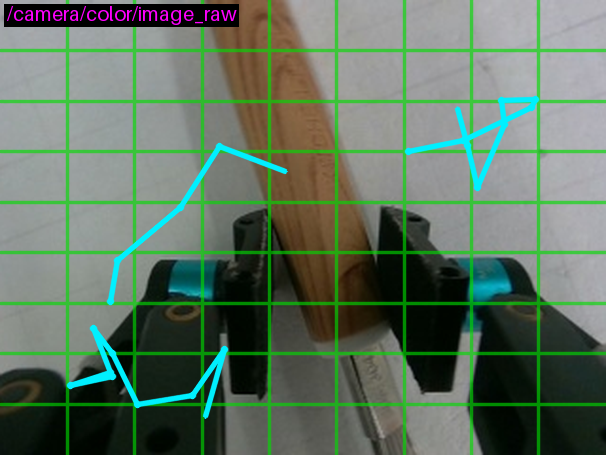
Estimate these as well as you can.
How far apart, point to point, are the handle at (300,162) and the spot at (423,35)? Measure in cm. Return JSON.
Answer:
{"estimate_cm": 5.2}
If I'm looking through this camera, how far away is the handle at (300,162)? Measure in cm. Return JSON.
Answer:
{"estimate_cm": 9.0}
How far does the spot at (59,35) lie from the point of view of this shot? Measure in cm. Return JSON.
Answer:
{"estimate_cm": 10.6}
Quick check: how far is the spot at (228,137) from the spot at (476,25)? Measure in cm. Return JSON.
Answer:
{"estimate_cm": 7.1}
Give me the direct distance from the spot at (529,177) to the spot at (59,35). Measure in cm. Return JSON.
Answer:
{"estimate_cm": 13.0}
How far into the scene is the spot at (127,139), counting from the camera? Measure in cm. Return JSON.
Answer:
{"estimate_cm": 10.7}
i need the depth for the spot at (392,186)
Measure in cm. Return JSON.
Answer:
{"estimate_cm": 10.9}
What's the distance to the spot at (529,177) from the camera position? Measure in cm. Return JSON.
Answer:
{"estimate_cm": 11.0}
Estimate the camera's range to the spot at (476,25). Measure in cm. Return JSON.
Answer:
{"estimate_cm": 11.0}
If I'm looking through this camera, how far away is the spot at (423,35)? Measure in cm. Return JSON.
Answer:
{"estimate_cm": 10.9}
